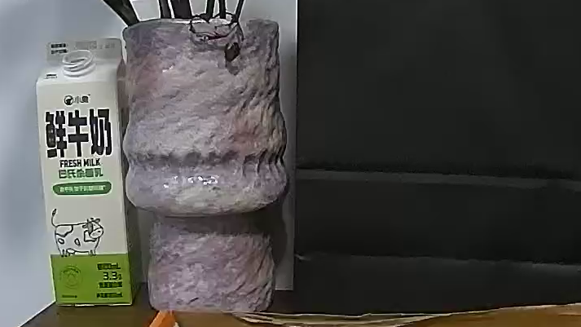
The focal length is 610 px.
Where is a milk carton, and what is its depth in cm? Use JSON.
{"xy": [80, 124], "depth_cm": 49.5}
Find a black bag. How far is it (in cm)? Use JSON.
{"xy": [465, 46], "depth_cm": 41.0}
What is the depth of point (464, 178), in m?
0.43
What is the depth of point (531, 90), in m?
0.40
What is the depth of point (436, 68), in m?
0.42
